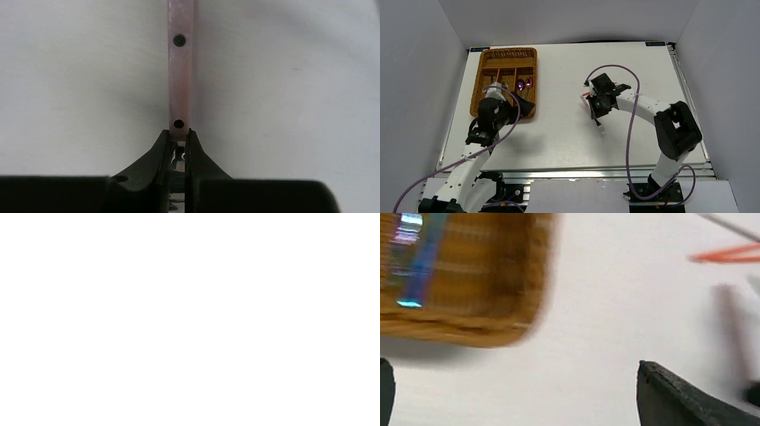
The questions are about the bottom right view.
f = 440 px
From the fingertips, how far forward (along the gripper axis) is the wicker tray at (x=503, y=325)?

7.5 cm

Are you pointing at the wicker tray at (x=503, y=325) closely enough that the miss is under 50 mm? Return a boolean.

false

